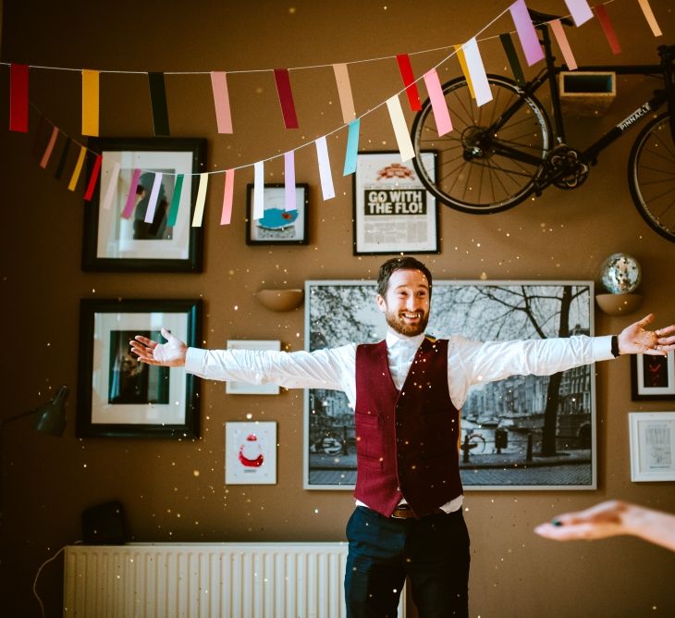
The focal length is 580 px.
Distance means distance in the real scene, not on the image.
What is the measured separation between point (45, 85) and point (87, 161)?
44cm

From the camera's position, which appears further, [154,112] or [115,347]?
[115,347]

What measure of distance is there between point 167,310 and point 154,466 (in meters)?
0.73

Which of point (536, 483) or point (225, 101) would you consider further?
point (536, 483)

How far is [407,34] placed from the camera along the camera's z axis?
2.82m

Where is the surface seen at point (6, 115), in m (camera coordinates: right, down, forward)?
(-1.61, -0.94, 2.83)

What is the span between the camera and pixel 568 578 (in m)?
2.62

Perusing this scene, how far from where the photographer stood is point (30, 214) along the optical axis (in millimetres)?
2805

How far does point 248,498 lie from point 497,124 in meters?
2.02

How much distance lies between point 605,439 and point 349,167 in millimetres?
1727

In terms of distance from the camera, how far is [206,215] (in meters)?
2.79

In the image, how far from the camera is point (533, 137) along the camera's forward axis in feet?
8.98

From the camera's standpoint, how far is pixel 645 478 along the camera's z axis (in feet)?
8.62

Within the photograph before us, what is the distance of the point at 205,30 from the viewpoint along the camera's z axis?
2844 millimetres

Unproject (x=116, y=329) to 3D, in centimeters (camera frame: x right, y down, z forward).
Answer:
(-104, 10, 273)

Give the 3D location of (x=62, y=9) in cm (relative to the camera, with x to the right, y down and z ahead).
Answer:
(-135, -147, 285)

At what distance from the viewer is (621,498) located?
103 inches

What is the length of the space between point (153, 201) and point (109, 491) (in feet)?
4.44

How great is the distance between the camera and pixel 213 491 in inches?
106

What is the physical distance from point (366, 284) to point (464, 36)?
130 centimetres

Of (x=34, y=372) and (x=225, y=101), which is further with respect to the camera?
(x=34, y=372)
